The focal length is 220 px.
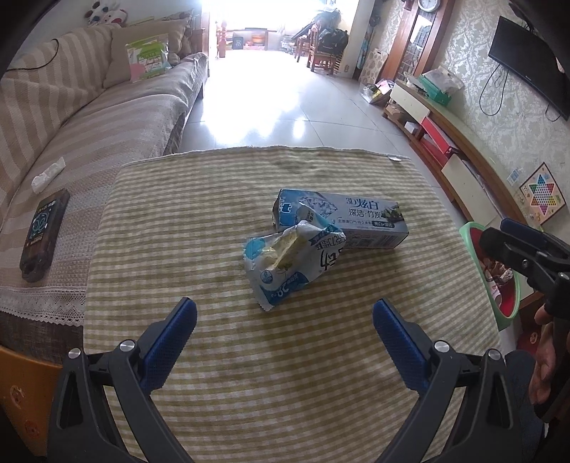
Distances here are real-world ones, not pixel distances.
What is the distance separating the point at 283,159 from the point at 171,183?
16.1 cm

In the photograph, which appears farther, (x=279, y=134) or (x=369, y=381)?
(x=279, y=134)

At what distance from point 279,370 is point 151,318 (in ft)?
0.41

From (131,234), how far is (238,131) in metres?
1.09

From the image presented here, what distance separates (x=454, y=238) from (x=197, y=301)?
36.8 cm

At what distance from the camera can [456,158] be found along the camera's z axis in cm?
96.0

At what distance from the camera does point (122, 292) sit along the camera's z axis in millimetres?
169

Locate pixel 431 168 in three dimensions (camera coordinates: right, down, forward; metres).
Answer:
(1.009, -0.493, 1.216)

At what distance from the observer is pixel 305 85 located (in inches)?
68.94

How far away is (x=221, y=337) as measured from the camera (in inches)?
6.62

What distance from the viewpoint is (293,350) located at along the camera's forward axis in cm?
17.2

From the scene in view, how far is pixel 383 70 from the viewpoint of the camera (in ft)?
5.72

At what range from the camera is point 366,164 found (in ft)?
1.10

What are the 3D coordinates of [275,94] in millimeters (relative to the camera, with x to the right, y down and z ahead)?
(-84, -1175, 1492)

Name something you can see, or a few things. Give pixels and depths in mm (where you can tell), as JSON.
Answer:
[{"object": "checked tablecloth", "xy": [249, 356], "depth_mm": 164}, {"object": "dark remote", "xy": [45, 235]}, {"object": "long blue toothpaste box", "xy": [342, 221], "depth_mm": 208}, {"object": "crumpled blue-and-white wrapper", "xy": [292, 264], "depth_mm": 178}, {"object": "green-rimmed red bin", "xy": [495, 271]}]

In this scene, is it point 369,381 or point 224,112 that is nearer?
point 369,381

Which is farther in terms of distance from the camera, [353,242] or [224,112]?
[224,112]

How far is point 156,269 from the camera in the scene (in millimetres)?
189
